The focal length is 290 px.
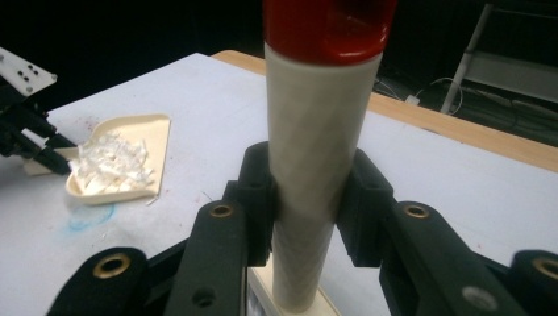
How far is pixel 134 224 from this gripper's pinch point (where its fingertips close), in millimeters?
270

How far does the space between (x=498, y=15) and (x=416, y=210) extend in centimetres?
163.9

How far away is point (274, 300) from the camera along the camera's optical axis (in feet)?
0.545

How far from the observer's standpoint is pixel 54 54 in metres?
0.951

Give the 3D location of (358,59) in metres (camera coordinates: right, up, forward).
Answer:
(0.016, 0.019, 0.056)

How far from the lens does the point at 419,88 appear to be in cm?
171.3

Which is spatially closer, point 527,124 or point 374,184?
point 374,184

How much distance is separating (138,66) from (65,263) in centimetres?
109.7

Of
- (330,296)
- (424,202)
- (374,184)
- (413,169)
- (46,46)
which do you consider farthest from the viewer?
(46,46)

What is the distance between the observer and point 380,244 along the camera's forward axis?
7.7 cm

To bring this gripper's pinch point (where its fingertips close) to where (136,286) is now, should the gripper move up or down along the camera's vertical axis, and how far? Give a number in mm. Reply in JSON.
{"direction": "down", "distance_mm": 17}

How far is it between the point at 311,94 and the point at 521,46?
5.584 ft

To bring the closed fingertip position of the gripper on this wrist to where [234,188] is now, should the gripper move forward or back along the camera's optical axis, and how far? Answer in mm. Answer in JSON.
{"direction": "back", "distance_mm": 34}

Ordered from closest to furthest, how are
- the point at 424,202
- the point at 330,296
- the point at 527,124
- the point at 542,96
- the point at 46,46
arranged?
the point at 330,296
the point at 424,202
the point at 46,46
the point at 542,96
the point at 527,124

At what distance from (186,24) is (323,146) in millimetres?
1426

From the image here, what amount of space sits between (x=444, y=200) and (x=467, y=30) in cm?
141.8

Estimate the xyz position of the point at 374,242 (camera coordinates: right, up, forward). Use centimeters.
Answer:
(2.7, -2.4, 7.9)

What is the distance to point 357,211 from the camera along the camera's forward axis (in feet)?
0.254

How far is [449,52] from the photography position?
1.480m

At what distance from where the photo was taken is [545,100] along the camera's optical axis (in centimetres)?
146.7

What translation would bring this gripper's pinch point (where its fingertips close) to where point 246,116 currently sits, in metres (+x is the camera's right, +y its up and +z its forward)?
(-0.061, 0.075, 0.363)

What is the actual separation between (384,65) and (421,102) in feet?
1.223

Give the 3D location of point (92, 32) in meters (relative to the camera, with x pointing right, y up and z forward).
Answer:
(-0.664, 0.448, 1.014)

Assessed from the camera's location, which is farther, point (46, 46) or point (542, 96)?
point (542, 96)

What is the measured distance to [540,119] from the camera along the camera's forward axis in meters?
1.551

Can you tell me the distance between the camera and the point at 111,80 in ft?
3.679

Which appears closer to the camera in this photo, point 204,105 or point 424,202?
point 424,202
